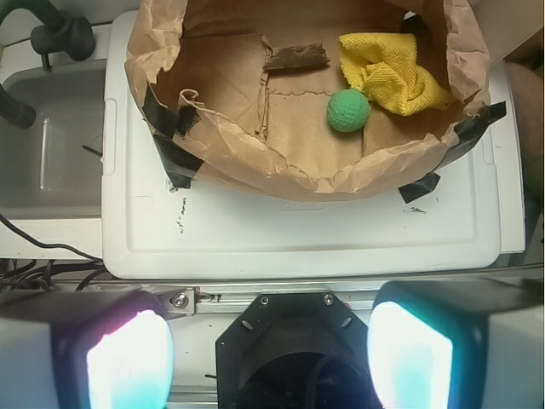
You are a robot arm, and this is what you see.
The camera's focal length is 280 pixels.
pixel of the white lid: [298, 239]
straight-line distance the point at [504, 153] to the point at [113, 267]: 0.429 m
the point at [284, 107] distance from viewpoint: 0.288 m
